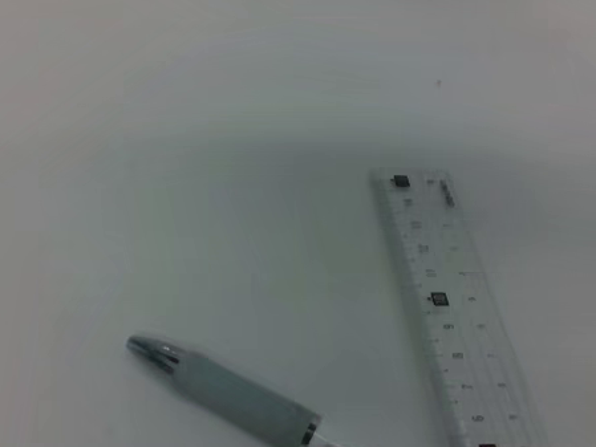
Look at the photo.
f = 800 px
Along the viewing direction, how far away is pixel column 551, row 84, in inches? 12.5
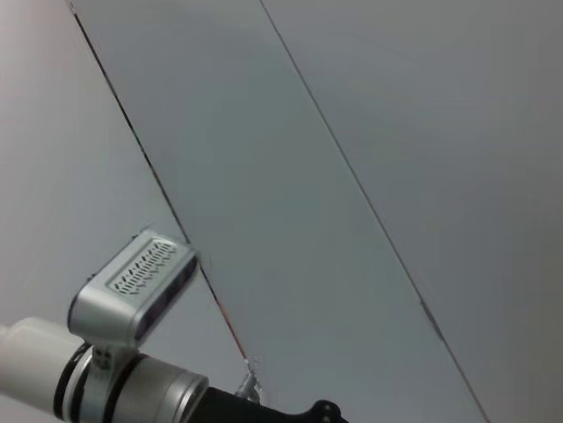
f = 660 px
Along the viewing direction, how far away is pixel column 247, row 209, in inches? 35.7
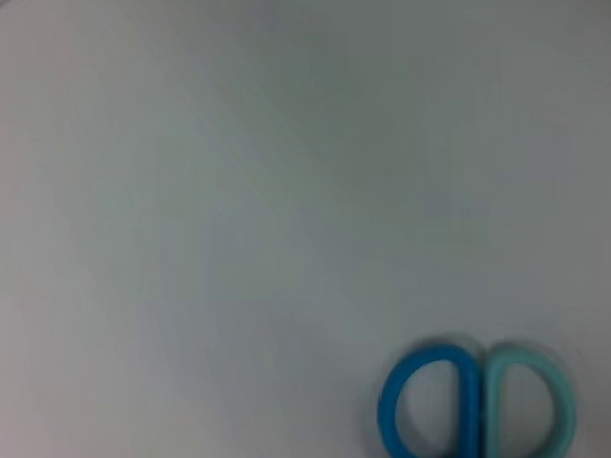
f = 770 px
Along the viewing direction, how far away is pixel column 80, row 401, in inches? 7.9
